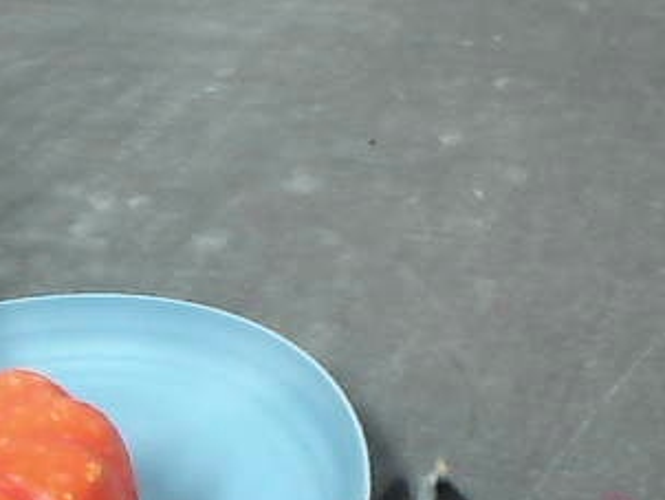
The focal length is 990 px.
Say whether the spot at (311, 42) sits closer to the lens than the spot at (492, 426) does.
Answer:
nope
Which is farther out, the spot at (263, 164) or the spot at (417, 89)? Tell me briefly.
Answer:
The spot at (417, 89) lies farther out.
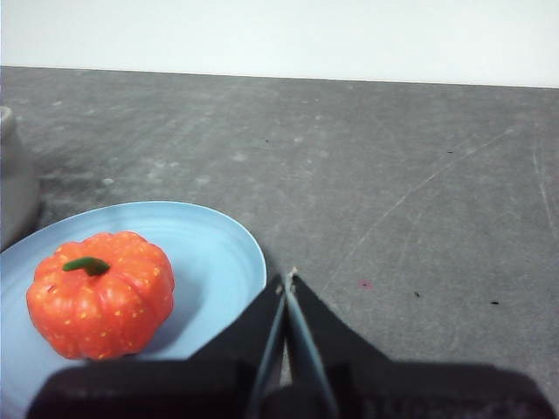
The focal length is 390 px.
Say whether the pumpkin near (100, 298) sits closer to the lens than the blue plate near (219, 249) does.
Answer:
yep
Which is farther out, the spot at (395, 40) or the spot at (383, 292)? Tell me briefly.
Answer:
The spot at (395, 40) lies farther out.
